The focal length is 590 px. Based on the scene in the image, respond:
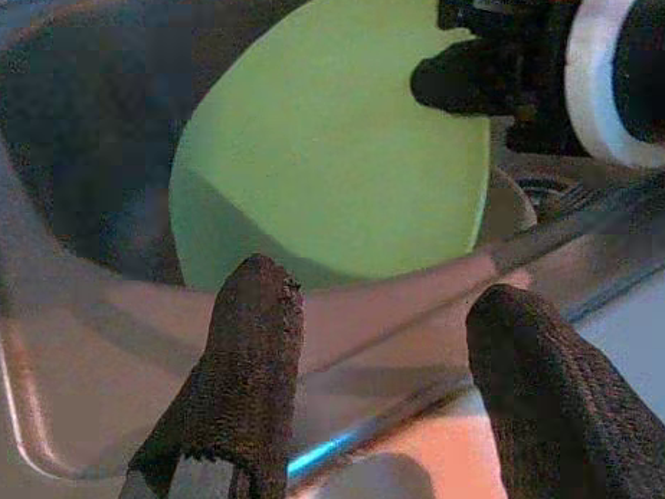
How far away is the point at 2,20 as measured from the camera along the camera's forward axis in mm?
364

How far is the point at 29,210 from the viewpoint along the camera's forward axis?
20.6 centimetres

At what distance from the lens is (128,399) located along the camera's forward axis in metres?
0.135

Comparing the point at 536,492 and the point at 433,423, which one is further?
the point at 433,423

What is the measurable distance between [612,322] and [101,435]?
127mm

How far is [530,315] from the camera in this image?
0.086 metres

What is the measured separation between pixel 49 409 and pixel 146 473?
8.7 cm

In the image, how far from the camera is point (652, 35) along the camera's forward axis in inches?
6.47

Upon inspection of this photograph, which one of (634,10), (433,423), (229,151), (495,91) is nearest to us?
(433,423)

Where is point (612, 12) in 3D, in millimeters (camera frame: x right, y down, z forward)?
(82, -69, 172)

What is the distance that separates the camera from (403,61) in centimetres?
27.0

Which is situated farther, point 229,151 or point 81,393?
point 229,151

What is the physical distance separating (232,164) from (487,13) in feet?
0.546

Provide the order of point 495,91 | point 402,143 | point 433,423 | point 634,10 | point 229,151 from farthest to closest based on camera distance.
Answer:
point 229,151 > point 402,143 > point 495,91 > point 634,10 > point 433,423

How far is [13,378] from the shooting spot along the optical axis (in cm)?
14.1

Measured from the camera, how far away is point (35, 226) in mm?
196

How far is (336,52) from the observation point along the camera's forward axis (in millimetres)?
303

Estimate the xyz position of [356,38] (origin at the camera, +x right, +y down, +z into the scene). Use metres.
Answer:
(0.012, -0.105, 0.295)

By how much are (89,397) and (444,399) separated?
8.3 centimetres

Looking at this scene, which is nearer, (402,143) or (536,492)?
(536,492)

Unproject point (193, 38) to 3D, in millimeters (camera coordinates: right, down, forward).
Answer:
(-102, -154, 434)

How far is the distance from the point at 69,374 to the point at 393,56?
7.99 inches

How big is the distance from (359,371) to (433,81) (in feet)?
0.497
